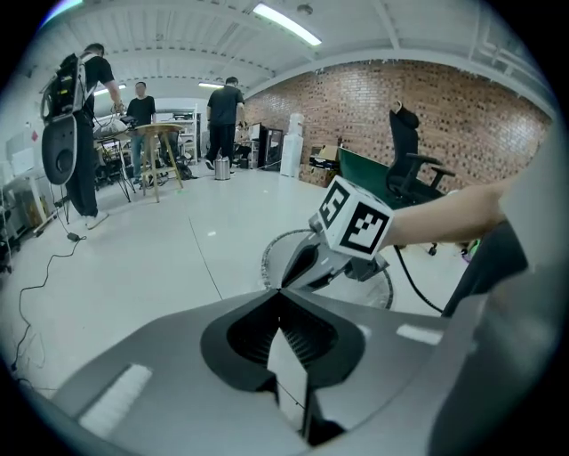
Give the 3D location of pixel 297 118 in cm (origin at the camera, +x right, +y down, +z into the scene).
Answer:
(34.0, -208.3, 215.1)

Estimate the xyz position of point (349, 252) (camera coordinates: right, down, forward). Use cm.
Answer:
(8.2, 3.1, 14.5)

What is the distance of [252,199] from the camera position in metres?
1.232

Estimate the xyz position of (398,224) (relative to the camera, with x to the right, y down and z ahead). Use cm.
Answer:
(17.1, -0.2, 15.5)

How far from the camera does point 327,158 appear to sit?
1933mm

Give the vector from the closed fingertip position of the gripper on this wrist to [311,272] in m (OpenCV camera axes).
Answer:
(0.038, 0.014, 0.075)

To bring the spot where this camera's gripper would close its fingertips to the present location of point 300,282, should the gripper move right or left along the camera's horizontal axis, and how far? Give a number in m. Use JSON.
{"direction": "right", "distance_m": 0.024}

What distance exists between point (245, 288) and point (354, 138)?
255.9cm

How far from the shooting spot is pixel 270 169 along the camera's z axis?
3.181 meters

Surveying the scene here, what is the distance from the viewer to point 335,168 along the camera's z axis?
6.517 feet

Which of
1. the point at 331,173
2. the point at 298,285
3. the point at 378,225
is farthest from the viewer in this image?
the point at 331,173

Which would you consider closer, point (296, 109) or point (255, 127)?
point (296, 109)

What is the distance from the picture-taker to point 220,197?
4.025 feet

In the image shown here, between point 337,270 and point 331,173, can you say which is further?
point 331,173

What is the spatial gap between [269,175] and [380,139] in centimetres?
204.3

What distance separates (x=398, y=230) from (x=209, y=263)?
620 mm

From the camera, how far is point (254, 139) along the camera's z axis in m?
3.091

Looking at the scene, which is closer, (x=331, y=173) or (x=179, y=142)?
(x=331, y=173)

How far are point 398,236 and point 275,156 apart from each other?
333.8 centimetres

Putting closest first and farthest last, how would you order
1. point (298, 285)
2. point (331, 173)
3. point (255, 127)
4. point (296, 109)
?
1. point (298, 285)
2. point (331, 173)
3. point (296, 109)
4. point (255, 127)

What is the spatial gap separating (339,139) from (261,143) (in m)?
1.938

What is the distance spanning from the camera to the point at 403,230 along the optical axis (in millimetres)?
155

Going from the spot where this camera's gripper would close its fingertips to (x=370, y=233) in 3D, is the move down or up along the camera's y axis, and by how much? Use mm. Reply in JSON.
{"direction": "up", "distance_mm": 45}

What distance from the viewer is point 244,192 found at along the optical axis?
55.04 inches

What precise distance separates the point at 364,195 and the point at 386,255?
31.96 inches

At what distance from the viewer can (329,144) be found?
2173 millimetres

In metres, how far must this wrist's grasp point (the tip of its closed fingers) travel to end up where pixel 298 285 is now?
0.092
